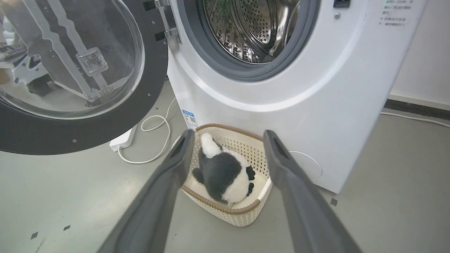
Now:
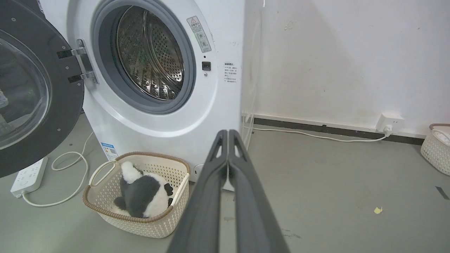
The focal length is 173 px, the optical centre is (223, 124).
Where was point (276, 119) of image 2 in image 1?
[399, 99]
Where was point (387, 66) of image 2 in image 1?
out of view
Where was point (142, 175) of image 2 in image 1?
[222, 151]
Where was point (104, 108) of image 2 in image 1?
[187, 72]
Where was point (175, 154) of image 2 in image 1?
[261, 132]
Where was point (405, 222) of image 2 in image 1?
out of view
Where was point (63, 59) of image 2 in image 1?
[149, 12]
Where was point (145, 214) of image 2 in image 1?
[224, 197]
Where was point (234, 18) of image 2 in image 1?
out of view
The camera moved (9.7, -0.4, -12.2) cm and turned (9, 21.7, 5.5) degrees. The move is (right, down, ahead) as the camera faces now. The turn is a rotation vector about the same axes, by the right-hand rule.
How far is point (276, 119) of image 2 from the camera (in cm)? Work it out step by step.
In image 1: (399, 99)
Lens distortion: too large to triangulate
Depth by eye: about 101.9 cm
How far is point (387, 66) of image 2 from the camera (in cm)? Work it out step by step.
In image 1: out of view, so can't triangulate
Depth by eye: about 74.4 cm
